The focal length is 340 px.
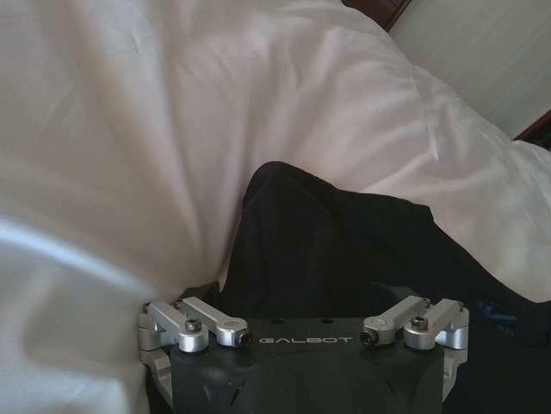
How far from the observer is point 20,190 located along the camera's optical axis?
0.400ft

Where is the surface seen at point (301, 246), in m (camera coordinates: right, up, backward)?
(0.015, -0.022, -0.215)

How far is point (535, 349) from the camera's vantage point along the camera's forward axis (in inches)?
11.09

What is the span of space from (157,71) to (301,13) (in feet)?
1.713

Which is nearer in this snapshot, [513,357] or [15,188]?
[15,188]

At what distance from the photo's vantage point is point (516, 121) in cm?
300.4

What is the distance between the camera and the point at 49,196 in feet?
0.425

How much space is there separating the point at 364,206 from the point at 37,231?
215mm

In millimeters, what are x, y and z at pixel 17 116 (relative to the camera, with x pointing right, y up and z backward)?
(-107, 39, -139)

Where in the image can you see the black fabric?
[327,234]

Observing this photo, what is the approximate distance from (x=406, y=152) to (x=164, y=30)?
0.297 meters

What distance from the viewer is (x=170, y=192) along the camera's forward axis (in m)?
0.187

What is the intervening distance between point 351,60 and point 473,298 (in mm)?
461

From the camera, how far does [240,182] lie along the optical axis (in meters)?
0.238

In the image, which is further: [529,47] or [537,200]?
[529,47]

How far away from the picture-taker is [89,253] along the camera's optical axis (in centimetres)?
12.9

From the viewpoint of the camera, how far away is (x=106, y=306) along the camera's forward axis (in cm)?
13.0

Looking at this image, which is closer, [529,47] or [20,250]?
[20,250]
